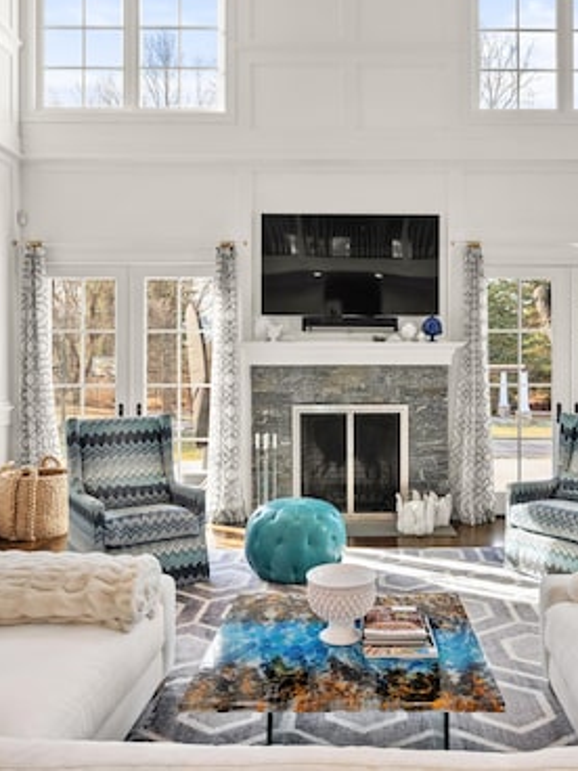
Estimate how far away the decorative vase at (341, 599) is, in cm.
275.0
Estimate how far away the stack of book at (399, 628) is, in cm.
272.7
